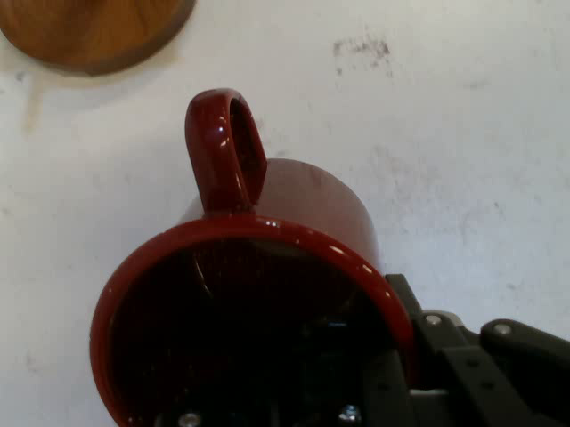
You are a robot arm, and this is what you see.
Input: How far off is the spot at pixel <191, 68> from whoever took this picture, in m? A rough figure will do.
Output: 0.36 meters
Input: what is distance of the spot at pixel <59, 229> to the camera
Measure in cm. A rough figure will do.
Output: 33 centimeters
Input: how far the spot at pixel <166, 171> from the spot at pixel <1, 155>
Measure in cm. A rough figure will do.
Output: 12 centimeters
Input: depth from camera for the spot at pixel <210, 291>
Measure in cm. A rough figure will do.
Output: 20 centimeters
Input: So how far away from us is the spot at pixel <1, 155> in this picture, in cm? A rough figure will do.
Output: 36 centimeters
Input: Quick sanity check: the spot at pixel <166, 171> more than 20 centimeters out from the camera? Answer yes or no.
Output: Yes
